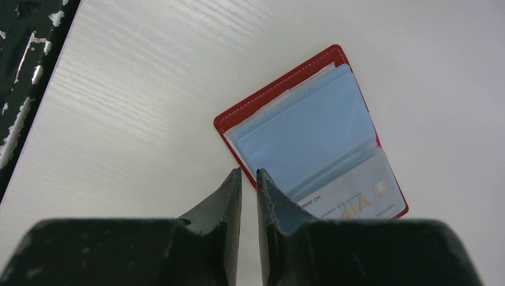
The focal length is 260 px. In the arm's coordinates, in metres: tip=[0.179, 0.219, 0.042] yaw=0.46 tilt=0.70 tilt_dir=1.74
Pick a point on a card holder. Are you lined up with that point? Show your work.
Card holder: pixel (297, 131)
Going straight down, the gripper lands at: (237, 157)
Gap right in the picture ≈ 0.042 m
Gap up in the picture ≈ 0.018 m
Picture right, in the arm's axes = (cos(yaw), sin(yaw)) = (cos(0.46), sin(0.46)) = (0.896, 0.444)
Picture up, in the arm's axes = (-sin(yaw), cos(yaw)) = (-0.444, 0.896)
Move = gap right × picture right + gap up × picture up = 0.042 × (0.896, 0.444) + 0.018 × (-0.444, 0.896) = (0.030, 0.035) m
Goal = tip + move = (0.179, 0.219) + (0.030, 0.035) = (0.209, 0.254) m
Distance to move = √(0.030² + 0.035²) = 0.046 m
Lined up (within 0.02 m)? 0.046 ≥ 0.02, so no
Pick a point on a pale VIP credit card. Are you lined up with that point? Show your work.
Pale VIP credit card: pixel (362, 196)
Going straight down, the gripper lands at: (237, 157)
Gap right in the picture ≈ 0.098 m
Gap up in the picture ≈ -0.035 m
Picture right, in the arm's axes = (cos(yaw), sin(yaw)) = (cos(0.46), sin(0.46)) = (0.896, 0.444)
Picture up, in the arm's axes = (-sin(yaw), cos(yaw)) = (-0.444, 0.896)
Move = gap right × picture right + gap up × picture up = 0.098 × (0.896, 0.444) + (-0.035) × (-0.444, 0.896) = (0.103, 0.012) m
Goal = tip + move = (0.179, 0.219) + (0.103, 0.012) = (0.282, 0.231) m
Distance to move = √(0.103² + 0.012²) = 0.104 m
Lined up (within 0.02 m)? 0.104 ≥ 0.02, so no
